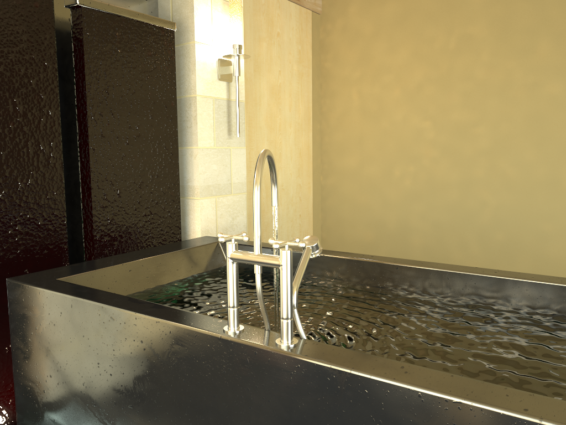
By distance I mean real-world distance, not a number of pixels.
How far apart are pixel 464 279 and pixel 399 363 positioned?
899 mm

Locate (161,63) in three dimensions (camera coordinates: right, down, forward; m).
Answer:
(-0.67, -0.78, 2.71)

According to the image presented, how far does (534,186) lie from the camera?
381 cm

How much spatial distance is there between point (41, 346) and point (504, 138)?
355cm

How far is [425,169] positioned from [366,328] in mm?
2963

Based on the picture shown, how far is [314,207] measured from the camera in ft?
15.8

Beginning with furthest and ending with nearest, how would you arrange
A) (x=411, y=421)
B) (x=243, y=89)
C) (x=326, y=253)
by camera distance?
(x=243, y=89), (x=326, y=253), (x=411, y=421)

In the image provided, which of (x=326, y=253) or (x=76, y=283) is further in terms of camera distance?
(x=326, y=253)

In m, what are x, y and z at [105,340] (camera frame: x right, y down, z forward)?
(-0.54, 0.41, 1.49)

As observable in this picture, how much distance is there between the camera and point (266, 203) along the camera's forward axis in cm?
412

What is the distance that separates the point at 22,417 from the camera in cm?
183

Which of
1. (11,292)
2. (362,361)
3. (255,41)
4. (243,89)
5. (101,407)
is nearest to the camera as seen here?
(362,361)

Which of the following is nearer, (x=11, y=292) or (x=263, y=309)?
(x=263, y=309)

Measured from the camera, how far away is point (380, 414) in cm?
99

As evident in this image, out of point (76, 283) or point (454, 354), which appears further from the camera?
point (76, 283)

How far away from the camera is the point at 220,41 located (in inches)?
121

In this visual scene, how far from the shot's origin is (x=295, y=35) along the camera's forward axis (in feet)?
14.3

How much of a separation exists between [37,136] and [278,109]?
7.73ft

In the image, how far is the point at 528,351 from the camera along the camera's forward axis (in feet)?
4.52

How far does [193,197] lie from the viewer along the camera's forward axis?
302 centimetres

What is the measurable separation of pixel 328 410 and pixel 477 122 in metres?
3.49

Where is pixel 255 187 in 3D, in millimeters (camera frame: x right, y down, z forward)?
(-65, -41, 1168)

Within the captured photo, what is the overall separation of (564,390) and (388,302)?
736 mm
